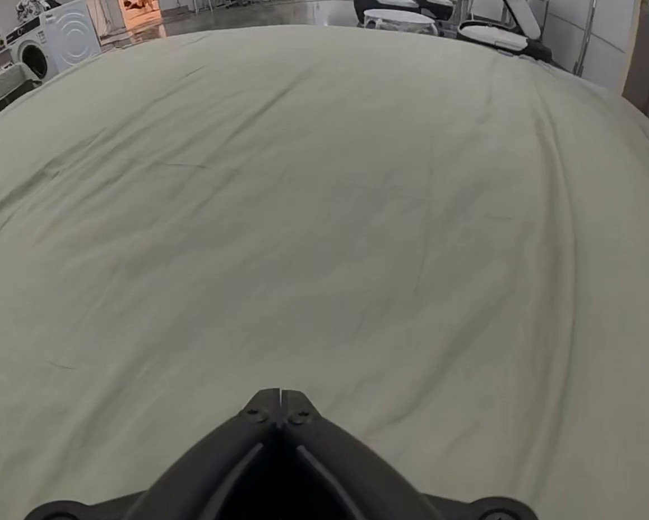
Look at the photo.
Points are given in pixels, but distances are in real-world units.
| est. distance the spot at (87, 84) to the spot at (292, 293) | 80 centimetres |
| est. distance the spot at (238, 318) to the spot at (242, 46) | 68 centimetres |
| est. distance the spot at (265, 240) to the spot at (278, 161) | 10 centimetres |
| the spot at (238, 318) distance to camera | 18 centimetres |
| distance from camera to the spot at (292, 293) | 19 centimetres |
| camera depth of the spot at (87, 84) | 55 centimetres |
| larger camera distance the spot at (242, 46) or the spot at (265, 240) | the spot at (242, 46) |
